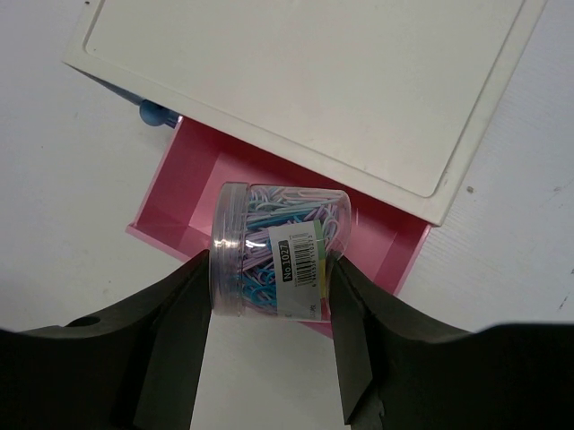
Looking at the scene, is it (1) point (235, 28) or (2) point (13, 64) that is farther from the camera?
(2) point (13, 64)

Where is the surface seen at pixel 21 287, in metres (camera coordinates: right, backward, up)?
(-0.292, -0.382, -0.074)

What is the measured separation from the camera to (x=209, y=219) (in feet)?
0.888

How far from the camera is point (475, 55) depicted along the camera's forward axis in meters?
0.170

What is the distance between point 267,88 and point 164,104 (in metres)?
0.058

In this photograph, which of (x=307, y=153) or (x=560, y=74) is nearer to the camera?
(x=307, y=153)

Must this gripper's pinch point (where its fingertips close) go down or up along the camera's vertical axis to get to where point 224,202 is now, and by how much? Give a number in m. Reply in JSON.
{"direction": "up", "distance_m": 0.024}

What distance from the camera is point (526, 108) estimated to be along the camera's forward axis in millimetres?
315

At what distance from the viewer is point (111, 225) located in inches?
14.51

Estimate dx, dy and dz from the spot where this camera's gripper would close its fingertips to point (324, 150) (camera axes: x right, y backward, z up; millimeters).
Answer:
(25, -30, 52)

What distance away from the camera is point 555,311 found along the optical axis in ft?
1.010

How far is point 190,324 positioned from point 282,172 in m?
0.197

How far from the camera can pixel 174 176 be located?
0.217 metres

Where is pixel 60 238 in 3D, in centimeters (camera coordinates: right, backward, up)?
(-24.6, -37.7, -2.0)

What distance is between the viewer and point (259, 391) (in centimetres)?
34.3

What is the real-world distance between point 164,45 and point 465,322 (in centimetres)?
32.4

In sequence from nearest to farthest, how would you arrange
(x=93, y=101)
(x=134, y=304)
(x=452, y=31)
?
(x=134, y=304) < (x=452, y=31) < (x=93, y=101)

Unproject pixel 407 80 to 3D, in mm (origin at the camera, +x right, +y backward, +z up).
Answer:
(60, -174, 70)

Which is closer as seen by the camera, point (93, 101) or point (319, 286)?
point (319, 286)

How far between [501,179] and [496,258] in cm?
7.2

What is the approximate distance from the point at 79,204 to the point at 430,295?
369 mm

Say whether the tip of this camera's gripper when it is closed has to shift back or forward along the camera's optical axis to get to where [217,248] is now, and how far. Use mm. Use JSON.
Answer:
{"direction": "back", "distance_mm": 22}

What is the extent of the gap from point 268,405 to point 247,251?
274 millimetres

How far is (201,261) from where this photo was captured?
0.410 ft

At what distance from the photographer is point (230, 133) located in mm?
186

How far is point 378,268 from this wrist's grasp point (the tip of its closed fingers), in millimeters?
127

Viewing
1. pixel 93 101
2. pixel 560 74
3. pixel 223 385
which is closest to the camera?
pixel 223 385
